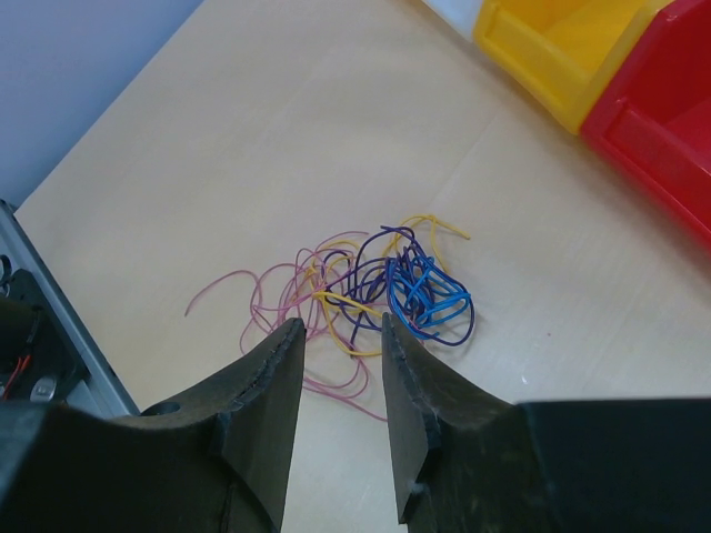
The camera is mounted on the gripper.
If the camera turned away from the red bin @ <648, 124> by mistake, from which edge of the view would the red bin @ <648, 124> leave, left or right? right
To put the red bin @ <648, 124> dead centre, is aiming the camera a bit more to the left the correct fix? no
